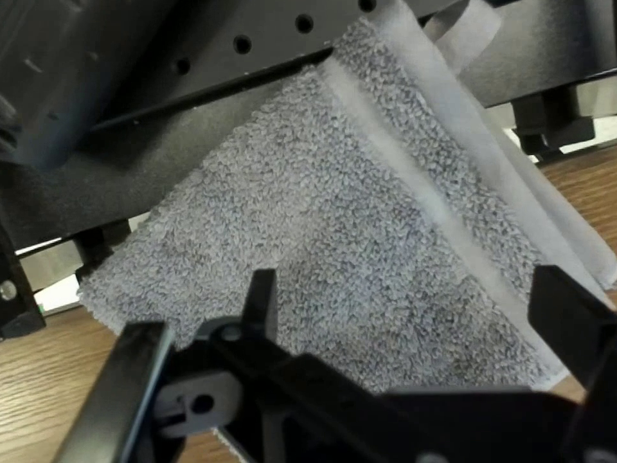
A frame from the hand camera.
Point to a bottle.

I don't see any bottle in this image.

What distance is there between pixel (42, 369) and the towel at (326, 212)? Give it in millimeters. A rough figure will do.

164 mm

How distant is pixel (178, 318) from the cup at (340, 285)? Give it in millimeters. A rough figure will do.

No cup in view, so I can't say.

